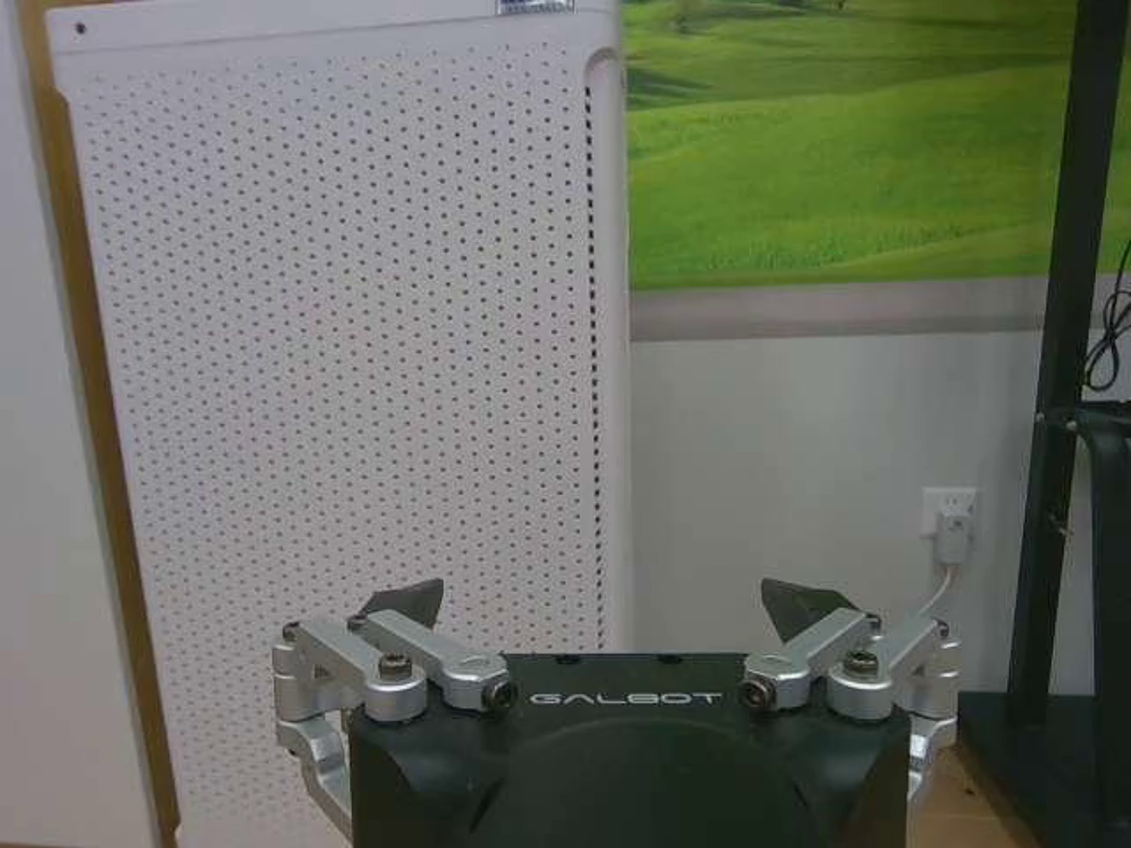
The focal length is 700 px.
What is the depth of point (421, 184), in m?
0.651
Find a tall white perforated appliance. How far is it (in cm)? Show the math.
Location: (354, 354)
Edges: (121, 433), (629, 391)
Apparent size = sqrt((629 - 121)^2 + (433 - 391)^2) = 510 px
True size ≈ 54.6 cm
Distance = focal length * true size / apparent size = 700 * 54.6 / 510 = 74.9 cm
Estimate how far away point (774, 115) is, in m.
1.075
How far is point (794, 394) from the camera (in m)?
1.162
